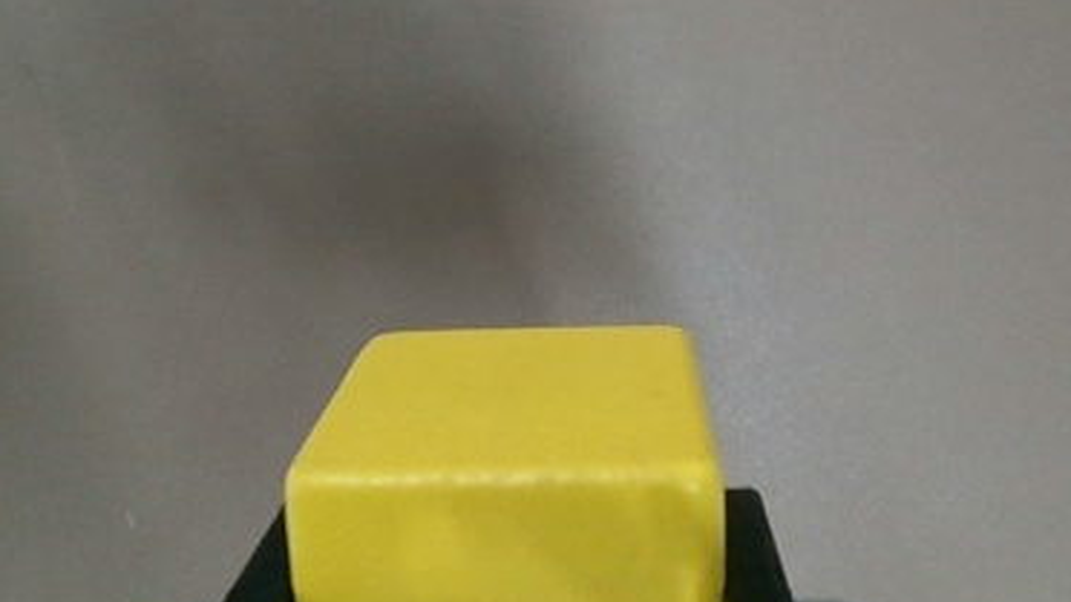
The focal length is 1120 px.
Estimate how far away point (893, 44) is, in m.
0.310
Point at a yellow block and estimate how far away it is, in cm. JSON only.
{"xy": [505, 493], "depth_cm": 12.3}
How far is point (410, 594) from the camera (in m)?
0.125
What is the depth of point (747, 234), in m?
0.304
